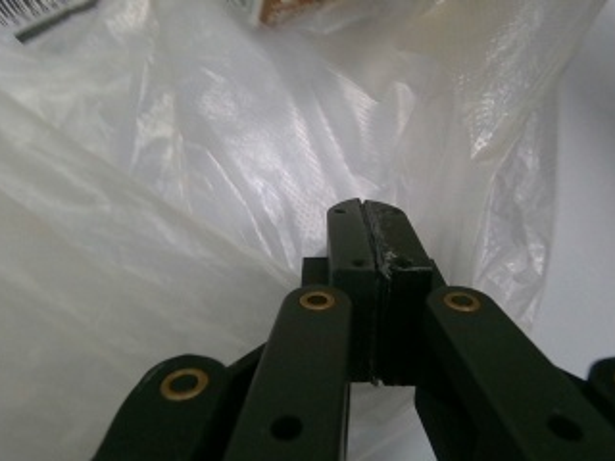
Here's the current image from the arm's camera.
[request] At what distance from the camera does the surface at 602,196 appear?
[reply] Maybe 15.4 cm.
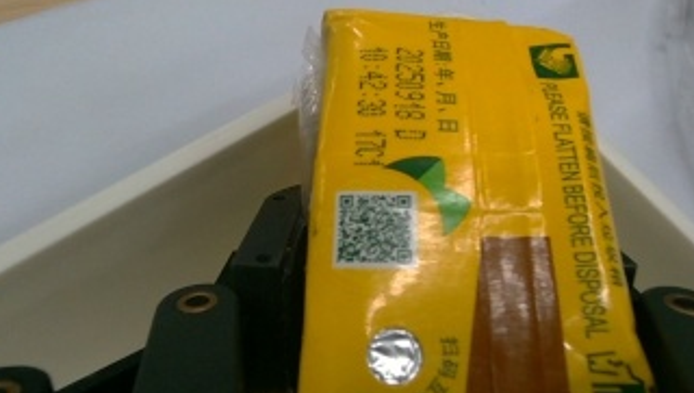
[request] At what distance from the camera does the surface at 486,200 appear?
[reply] Maybe 7.4 cm.
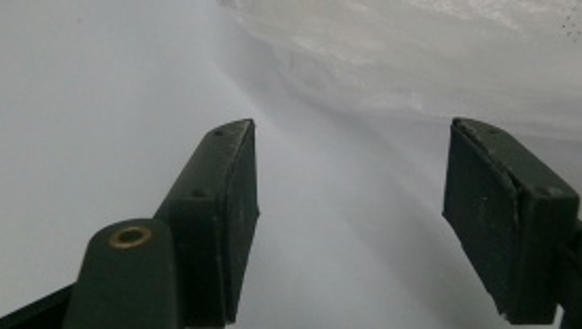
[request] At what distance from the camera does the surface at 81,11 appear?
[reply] Maybe 23.6 cm.
